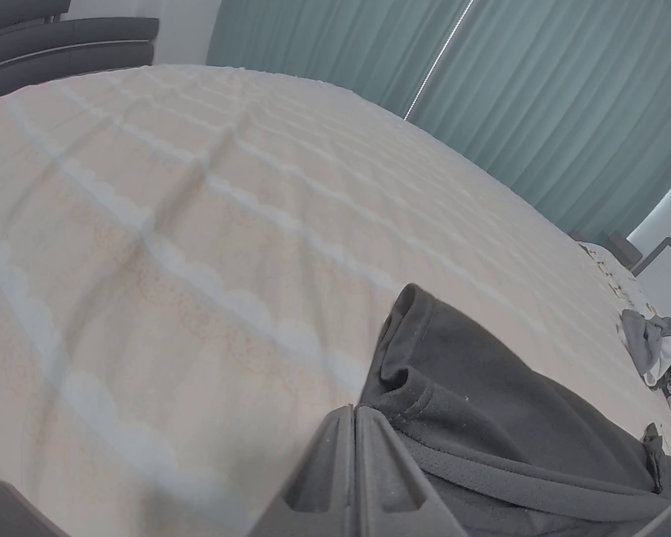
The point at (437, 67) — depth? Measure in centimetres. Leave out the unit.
115.2

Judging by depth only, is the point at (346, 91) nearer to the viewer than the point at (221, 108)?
no

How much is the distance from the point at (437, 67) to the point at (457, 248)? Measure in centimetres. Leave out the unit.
149.1

